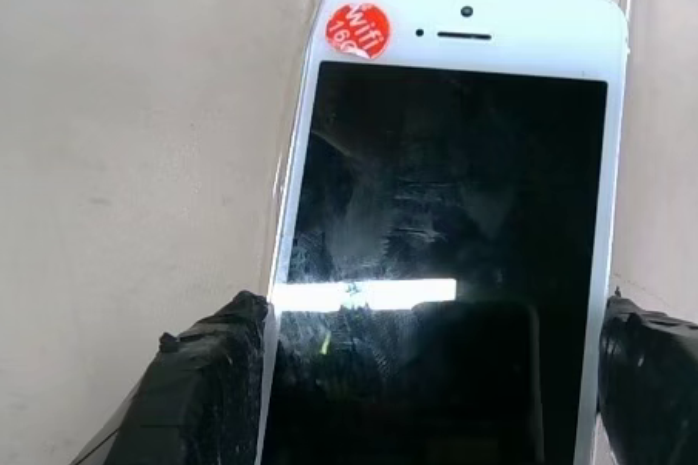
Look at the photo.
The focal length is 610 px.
How broad is the round orange sticker at <359, 30>? Measure in cm. -> 1.1 cm
